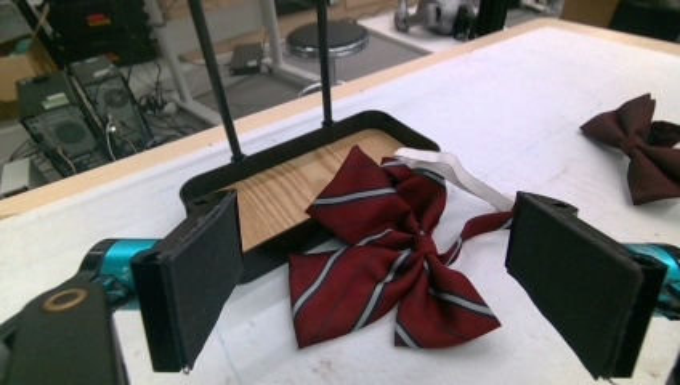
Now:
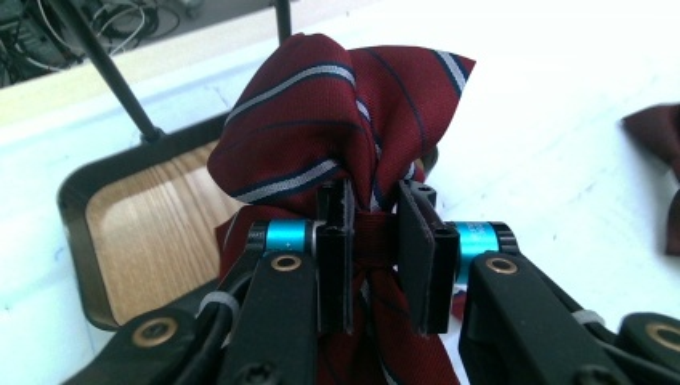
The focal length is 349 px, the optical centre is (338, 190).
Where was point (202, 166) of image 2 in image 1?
[271, 178]
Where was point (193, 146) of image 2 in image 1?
[262, 169]
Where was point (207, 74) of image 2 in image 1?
[266, 132]
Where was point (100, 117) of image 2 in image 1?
[192, 163]
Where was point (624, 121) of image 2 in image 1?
[581, 129]
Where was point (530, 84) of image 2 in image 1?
[504, 115]
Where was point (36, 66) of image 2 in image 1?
hidden
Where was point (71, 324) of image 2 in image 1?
hidden
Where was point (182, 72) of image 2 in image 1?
[247, 133]
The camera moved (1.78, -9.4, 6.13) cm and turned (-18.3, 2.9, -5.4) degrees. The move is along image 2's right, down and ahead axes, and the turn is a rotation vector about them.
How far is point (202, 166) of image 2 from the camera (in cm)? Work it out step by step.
Match in image 1: (271, 178)
Lens distortion: small
With the camera's turn undone = (271, 178) rotated by (18.3, -2.9, 5.4) degrees = (254, 53)
Parallax in y = 53 - 166 = -113 px
Pixels from centre = 53 - 190 = -137 px
Depth = (focal length * move down - pixels from centre * move ahead) / parallax = (349 * (-9.4) - (-137) * 6.13) / (-113) = (-3280.6 - (-839.81)) / (-113) = -2440.79 / (-113) = 21.6 cm
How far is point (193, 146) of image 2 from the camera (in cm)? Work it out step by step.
Match in image 1: (262, 169)
Lens distortion: small
With the camera's turn undone = (262, 169) rotated by (18.3, -2.9, 5.4) degrees = (245, 41)
Parallax in y = 41 - 146 = -105 px
Pixels from centre = 41 - 190 = -149 px
Depth = (focal length * move down - pixels from centre * move ahead) / parallax = (349 * (-9.4) - (-149) * 6.13) / (-105) = (-3280.6 - (-913.37)) / (-105) = -2367.23 / (-105) = 22.5 cm
